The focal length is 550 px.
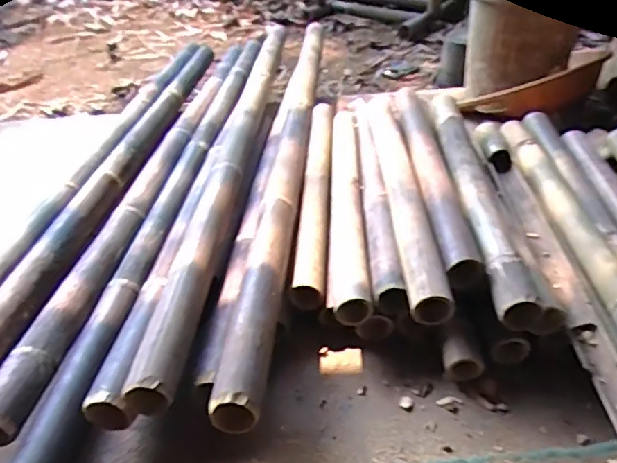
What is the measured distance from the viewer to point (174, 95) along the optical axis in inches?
59.46

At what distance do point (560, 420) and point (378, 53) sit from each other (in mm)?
1976

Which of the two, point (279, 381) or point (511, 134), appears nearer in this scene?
point (279, 381)

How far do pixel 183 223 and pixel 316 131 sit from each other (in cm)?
39.6

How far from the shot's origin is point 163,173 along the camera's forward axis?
119.1 centimetres

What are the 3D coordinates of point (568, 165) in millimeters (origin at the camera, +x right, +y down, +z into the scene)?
(510, -130, 1076)

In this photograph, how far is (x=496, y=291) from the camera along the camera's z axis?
73.1cm

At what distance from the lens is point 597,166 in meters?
1.08

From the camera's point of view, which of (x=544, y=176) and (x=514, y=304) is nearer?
(x=514, y=304)

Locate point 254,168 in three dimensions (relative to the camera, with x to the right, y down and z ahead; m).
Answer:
(-0.117, -0.135, 1.181)

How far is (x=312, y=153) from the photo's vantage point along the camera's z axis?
1.14 m

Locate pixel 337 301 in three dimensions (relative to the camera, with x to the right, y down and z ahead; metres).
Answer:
(0.042, 0.101, 0.783)

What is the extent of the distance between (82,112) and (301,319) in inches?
63.28

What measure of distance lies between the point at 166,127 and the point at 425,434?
105.8 centimetres

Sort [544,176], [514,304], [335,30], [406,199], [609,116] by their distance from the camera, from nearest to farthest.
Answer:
1. [514,304]
2. [406,199]
3. [544,176]
4. [609,116]
5. [335,30]

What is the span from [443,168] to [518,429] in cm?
45.5

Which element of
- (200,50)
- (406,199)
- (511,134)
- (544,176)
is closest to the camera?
(406,199)

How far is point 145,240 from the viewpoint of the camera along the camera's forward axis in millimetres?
983

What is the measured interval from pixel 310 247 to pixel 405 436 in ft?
1.09

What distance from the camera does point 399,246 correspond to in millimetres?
808

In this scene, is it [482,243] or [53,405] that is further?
[482,243]

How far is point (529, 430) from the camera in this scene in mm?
700

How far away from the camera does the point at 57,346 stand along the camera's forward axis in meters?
0.77
